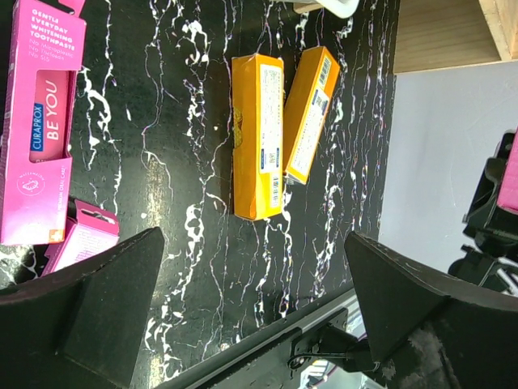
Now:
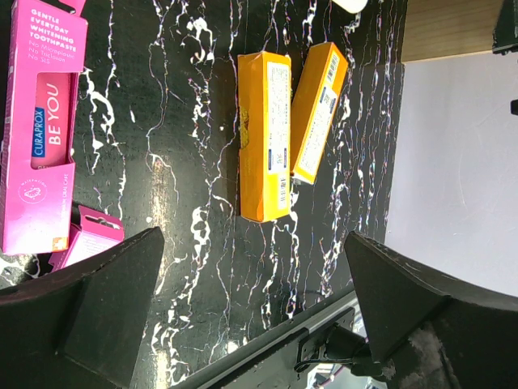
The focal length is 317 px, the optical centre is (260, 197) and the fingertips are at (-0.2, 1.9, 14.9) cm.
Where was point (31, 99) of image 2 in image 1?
[30, 95]
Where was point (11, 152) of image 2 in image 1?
[10, 146]
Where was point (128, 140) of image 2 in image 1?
[124, 137]
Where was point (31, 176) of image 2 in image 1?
[30, 169]
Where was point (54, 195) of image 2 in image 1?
[51, 188]
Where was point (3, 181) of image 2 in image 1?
[2, 173]
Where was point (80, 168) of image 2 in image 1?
[77, 164]
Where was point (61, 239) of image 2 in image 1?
[57, 231]
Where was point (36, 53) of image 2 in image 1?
[36, 51]
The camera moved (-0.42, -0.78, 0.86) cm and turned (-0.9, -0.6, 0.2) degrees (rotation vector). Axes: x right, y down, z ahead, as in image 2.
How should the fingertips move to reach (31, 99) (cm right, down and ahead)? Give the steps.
In image 1: (30, 95)
Lens distortion: small
With the camera's turn undone = (30, 95) rotated by (0.9, 0.6, -0.2) degrees = (34, 91)
Shift in y = 91 - 99 = -8 px, too small to triangulate
Depth by eye ≈ 19.4 cm
Right of the camera ≈ -14.2 cm
Down from the camera ≈ -6.1 cm
From the fingertips = (right, down, depth) - fingertips = (-14.2, -6.1, 19.4) - (-0.2, 1.9, 14.9) = (-14.0, -8.0, 4.5) cm
Between the fingers? no
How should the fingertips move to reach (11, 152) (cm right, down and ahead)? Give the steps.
In image 1: (10, 146)
Lens distortion: small
With the camera's turn undone = (10, 146) rotated by (0.9, 0.6, -0.2) degrees = (15, 142)
Shift in y = 142 - 152 = -10 px
Pixels from centre = 142 - 197 = -55 px
Depth = (focal length × move down - pixels from centre × move ahead) / shift = (317 × (-0.78) - (-55) × 0.86) / (-10) = (-247.26 - (-47.3)) / (-10) = -199.96 / (-10) = 20.0 cm
Right of the camera ≈ -15.9 cm
Down from the camera ≈ -2.9 cm
From the fingertips = (right, down, depth) - fingertips = (-15.9, -2.9, 20.0) - (-0.2, 1.9, 14.9) = (-15.7, -4.8, 5.1) cm
Between the fingers? no
